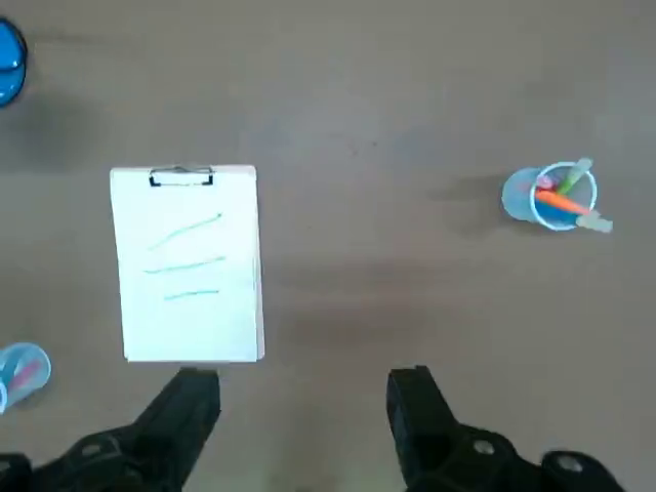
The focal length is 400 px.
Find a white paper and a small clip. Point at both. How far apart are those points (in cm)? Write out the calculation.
White paper: at (190, 308), depth ≈ 63.0 cm
Small clip: at (181, 176), depth ≈ 59.6 cm
Gap in the image plane ≈ 20.3 cm
Depth gap = 63.0 − 59.6 = 3.4 cm
Total distance = √(gap in the image plane² + depth gap²) = √(20.3² + 3.4²) = 20.6 cm
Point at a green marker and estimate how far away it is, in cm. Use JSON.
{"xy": [575, 176], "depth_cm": 51.7}
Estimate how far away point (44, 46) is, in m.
0.571
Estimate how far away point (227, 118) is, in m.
0.591
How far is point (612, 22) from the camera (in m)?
0.581
